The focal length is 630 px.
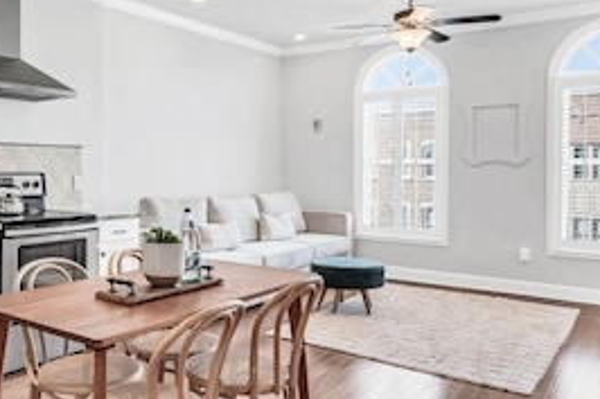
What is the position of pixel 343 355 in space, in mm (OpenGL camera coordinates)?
(247, -1065, -4621)

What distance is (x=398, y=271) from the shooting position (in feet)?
24.8

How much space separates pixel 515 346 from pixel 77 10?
4180 millimetres

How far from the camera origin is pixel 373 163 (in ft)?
25.4

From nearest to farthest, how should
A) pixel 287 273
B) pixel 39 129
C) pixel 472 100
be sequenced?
pixel 287 273, pixel 39 129, pixel 472 100

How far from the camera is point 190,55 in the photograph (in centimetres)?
659

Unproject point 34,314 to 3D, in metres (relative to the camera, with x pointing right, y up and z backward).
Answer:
(-0.90, -0.40, -2.02)

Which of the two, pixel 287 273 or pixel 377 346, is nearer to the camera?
pixel 287 273

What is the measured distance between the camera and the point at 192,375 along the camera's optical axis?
2523 mm

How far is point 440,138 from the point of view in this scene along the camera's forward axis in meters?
7.35

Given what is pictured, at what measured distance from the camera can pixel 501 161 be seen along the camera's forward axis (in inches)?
279

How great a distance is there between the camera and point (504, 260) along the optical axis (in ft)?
23.4

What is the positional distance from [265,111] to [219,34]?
1269 mm

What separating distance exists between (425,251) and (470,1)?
269 centimetres

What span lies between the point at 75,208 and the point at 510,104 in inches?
177

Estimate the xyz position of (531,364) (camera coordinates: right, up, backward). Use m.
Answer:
(1.43, -1.06, -4.70)

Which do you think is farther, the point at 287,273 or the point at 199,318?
the point at 287,273

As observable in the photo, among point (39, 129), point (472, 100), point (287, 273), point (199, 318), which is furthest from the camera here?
point (472, 100)

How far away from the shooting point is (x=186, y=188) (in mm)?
6600

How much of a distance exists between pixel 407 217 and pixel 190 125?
8.76ft

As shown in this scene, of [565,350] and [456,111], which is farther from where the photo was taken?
[456,111]

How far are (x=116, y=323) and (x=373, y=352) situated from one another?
300 centimetres

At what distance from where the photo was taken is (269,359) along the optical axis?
293 cm
